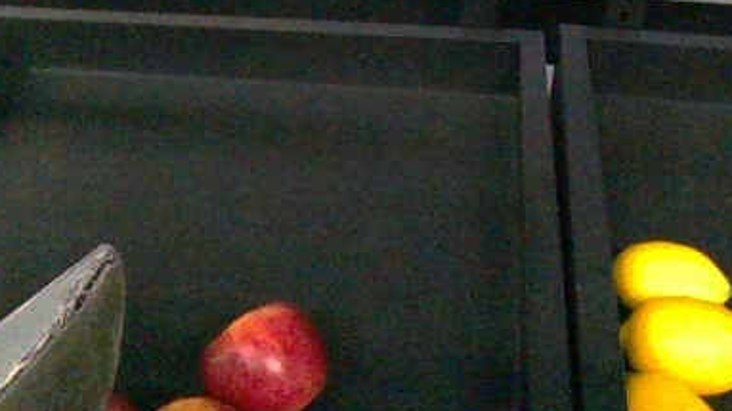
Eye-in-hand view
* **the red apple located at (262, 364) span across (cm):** 7.7
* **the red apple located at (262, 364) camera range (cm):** 49.2
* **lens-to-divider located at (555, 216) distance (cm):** 61.2
